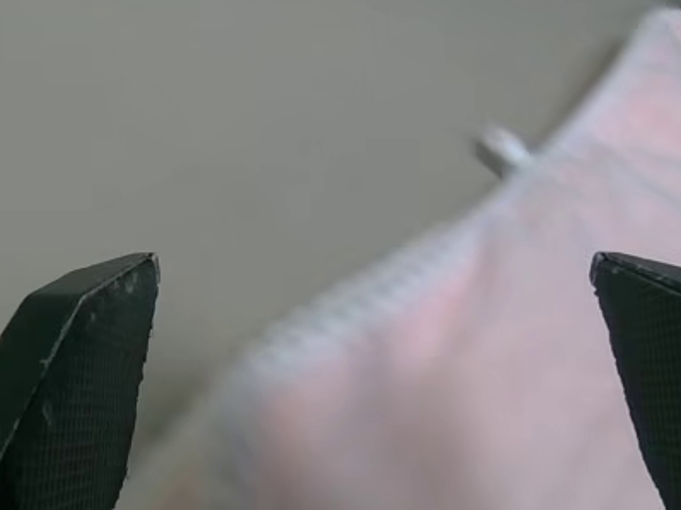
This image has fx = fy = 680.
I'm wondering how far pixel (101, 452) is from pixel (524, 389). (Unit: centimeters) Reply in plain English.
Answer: Straight line: 14.7 cm.
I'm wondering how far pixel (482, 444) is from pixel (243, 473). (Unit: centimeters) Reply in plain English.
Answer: Straight line: 6.5 cm.
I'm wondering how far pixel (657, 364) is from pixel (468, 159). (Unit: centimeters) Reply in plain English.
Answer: Straight line: 21.3 cm.
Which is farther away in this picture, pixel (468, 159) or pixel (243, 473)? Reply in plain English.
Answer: pixel (468, 159)
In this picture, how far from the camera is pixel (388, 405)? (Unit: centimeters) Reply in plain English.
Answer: I'd say 18.9 cm.
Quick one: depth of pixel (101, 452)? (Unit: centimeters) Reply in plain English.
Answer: Pixel (101, 452) sits about 7.8 cm away.
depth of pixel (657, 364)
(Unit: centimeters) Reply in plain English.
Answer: The camera is 8.8 cm from pixel (657, 364).
